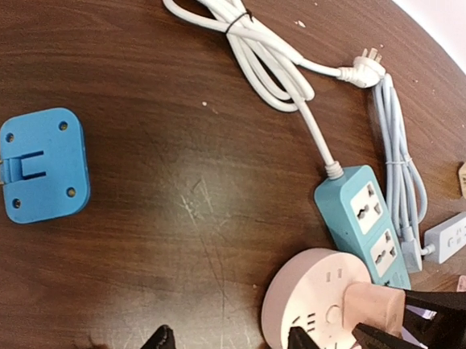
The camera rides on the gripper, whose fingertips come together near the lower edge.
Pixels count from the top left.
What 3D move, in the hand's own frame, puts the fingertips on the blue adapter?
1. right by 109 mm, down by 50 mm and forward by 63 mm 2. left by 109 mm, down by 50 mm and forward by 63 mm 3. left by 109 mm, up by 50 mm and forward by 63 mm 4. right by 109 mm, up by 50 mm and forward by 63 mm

3

